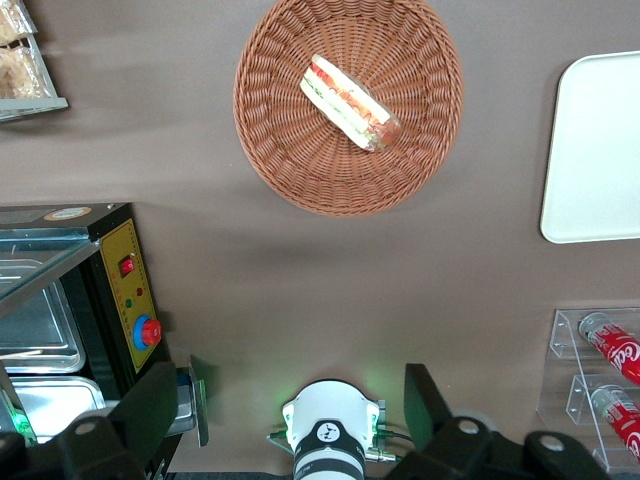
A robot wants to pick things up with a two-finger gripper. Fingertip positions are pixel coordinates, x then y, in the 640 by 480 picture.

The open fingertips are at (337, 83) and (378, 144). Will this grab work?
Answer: No

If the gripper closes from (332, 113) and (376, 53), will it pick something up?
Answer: No

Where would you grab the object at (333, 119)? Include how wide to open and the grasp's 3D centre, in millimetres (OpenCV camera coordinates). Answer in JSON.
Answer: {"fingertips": [[337, 144], [380, 82]], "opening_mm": 84, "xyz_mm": [42, -153, 453]}

